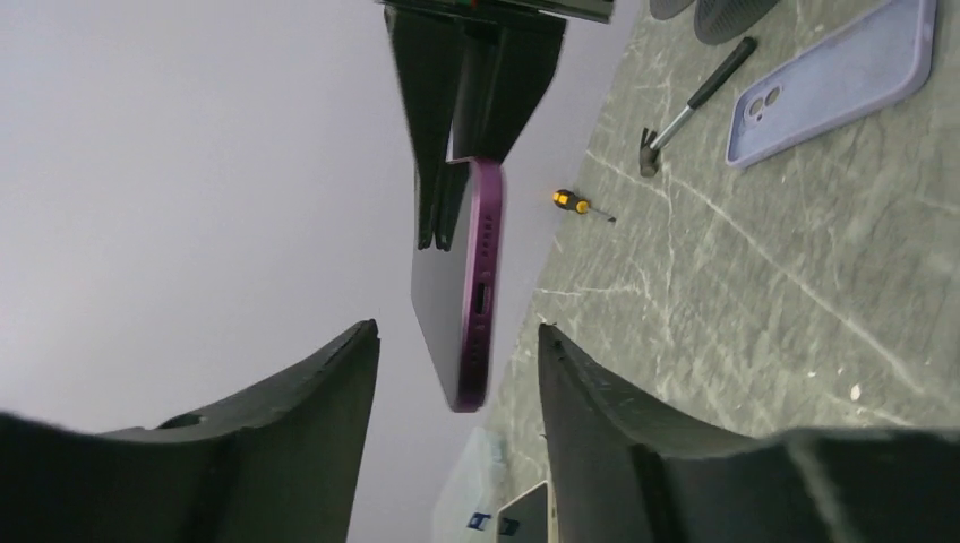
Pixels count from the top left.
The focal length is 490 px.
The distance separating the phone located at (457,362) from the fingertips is 22 millimeters.
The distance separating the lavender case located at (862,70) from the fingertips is 354 millimeters.
